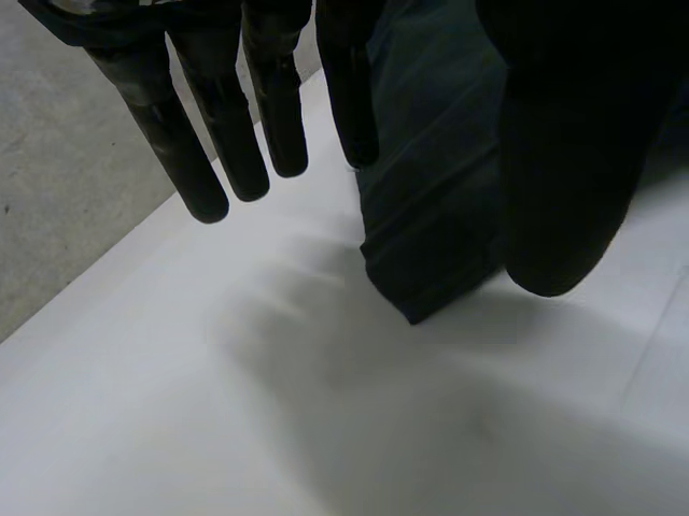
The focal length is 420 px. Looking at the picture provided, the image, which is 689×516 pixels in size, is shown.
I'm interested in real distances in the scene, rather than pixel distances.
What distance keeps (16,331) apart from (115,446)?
37.9 centimetres

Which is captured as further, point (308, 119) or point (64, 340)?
point (308, 119)

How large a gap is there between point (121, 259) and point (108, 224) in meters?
0.11

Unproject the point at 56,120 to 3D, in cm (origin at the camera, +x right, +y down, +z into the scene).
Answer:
(-32.0, -15.6, 46.3)

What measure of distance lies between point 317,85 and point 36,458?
0.49m

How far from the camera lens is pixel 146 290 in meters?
0.31

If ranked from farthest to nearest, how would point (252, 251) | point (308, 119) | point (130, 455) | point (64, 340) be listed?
point (308, 119) > point (64, 340) > point (252, 251) > point (130, 455)

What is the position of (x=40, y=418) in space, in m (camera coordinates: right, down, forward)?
(-0.177, 0.092, 0.243)

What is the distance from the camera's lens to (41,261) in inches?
18.68

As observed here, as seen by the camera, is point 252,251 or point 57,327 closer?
point 252,251

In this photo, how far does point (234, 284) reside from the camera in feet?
0.77

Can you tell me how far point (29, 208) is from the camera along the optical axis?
18.13 inches

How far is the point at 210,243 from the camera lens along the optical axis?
30.6 centimetres

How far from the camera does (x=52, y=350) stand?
329 mm

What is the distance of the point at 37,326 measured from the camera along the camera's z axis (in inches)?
16.58

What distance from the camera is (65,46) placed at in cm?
45.8

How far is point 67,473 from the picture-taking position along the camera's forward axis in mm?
186

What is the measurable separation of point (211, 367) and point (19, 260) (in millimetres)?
411

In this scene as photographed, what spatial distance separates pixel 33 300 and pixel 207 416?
433 millimetres

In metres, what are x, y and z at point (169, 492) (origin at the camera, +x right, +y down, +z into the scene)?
(-0.061, 0.080, 0.145)

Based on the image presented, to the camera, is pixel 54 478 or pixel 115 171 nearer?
pixel 54 478

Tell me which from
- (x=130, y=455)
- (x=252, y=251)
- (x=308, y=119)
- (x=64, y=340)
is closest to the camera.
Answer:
(x=130, y=455)

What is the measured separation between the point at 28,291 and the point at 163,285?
0.29 m
